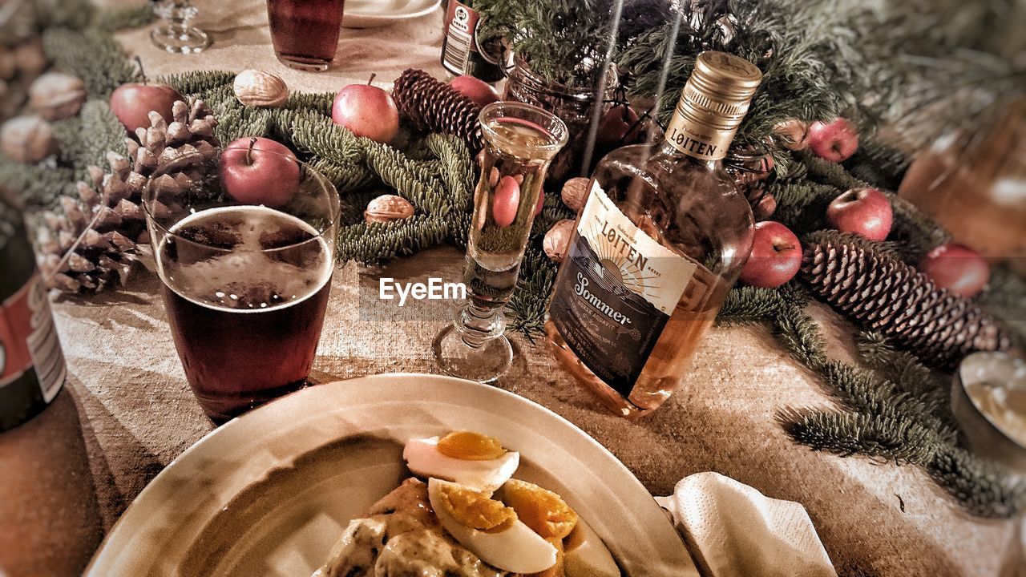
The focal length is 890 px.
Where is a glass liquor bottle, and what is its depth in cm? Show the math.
Pixel: (656, 248)
Opposite edges: (601, 400), (731, 54)
Size in pixels = √((731 − 601)² + (400 − 54)²) = 370 px
Physical size ≈ 19.7 cm
Distance = focal length × physical size / size in pixels = 890 × 19.7 / 370 = 47.4 cm
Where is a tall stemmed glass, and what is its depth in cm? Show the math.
Pixel: (498, 236)
Opposite edges: (468, 377), (527, 106)
Size in pixels = √((527 − 468)² + (377 − 106)²) = 277 px
Physical size ≈ 15.6 cm
Distance = focal length × physical size / size in pixels = 890 × 15.6 / 277 = 50.1 cm
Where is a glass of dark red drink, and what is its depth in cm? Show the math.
Pixel: (242, 269)
Opposite edges: (238, 148), (248, 409)
Size in pixels = √((248 − 238)² + (409 − 148)²) = 261 px
Physical size ≈ 12.7 cm
Distance = focal length × physical size / size in pixels = 890 × 12.7 / 261 = 43.3 cm
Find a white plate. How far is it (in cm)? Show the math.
Pixel: (353, 465)
Opposite edges: (123, 514), (616, 461)
Size in pixels = √((616 − 123)² + (514 − 461)²) = 496 px
Physical size ≈ 24.0 cm
Distance = focal length × physical size / size in pixels = 890 × 24.0 / 496 = 43.1 cm
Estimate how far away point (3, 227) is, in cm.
29.3
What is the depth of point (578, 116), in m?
0.580
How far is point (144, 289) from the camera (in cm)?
52.5
